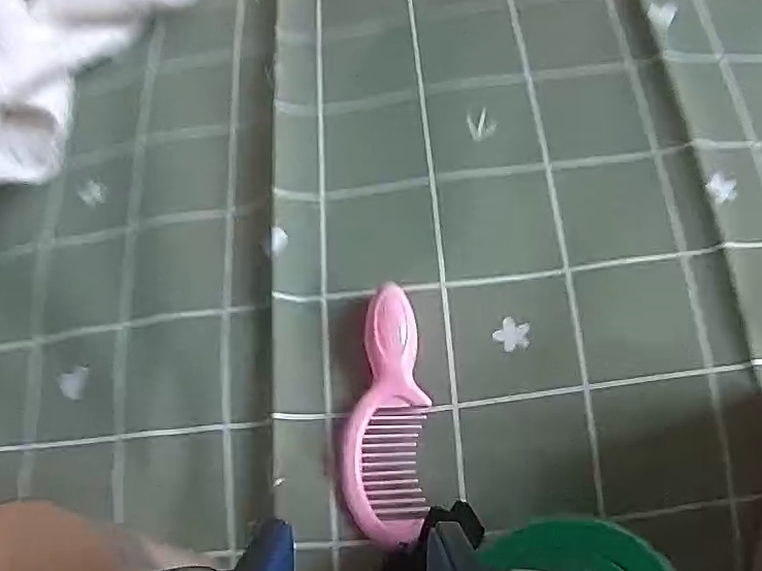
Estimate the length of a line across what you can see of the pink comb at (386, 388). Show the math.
Physical size ≈ 9.9 cm
Edges: (381, 546), (390, 283)
Apparent size = sqrt((390 - 381)^2 + (546 - 283)^2) = 263 px
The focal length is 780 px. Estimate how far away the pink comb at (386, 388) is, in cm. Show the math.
Distance from the camera = focal length * physical size / apparent size = 780 * 9.9 / 263 = 29.4 cm
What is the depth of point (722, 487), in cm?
24.9
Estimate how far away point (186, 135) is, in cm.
35.7
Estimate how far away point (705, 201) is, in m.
0.289
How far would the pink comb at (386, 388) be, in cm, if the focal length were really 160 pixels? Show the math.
Distance from the camera = focal length * physical size / apparent size = 160 * 9.9 / 263 = 6.0 cm
